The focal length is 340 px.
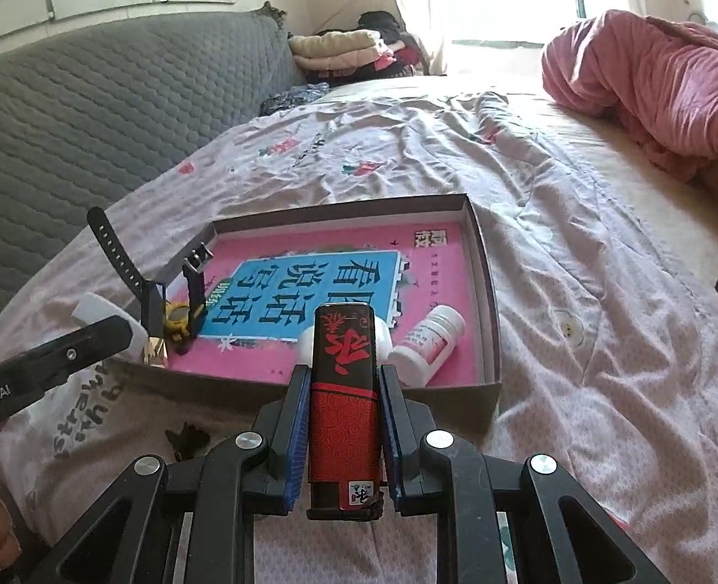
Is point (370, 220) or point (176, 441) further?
point (370, 220)

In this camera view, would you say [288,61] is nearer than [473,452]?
No

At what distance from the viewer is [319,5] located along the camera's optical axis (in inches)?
78.44

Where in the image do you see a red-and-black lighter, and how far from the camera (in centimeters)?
[345,406], 10.5 centimeters

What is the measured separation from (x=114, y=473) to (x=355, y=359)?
0.206m

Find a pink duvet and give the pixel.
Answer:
[684,87]

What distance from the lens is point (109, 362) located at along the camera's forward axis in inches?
8.49

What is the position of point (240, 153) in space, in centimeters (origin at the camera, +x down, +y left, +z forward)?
(-32.4, 27.6, 71.4)

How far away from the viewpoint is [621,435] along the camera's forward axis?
0.445ft

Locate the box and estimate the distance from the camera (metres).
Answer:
(488, 296), 0.205 metres

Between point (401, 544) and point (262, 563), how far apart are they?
7.0 centimetres

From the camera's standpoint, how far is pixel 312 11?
2024mm

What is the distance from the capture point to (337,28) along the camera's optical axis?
2090 millimetres

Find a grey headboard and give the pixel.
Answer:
(78,103)

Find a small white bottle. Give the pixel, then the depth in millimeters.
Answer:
(428,345), 178 millimeters

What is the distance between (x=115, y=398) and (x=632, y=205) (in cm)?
60.9

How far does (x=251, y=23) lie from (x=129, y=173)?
1118 mm

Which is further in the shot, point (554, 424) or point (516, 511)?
point (554, 424)

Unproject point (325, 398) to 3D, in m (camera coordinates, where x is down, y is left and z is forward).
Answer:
(0.035, 0.011, 0.106)

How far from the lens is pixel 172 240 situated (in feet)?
1.393

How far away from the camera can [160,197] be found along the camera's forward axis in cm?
58.9

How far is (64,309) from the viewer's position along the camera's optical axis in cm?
32.4

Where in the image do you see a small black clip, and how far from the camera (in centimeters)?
[188, 439], 18.5 centimeters
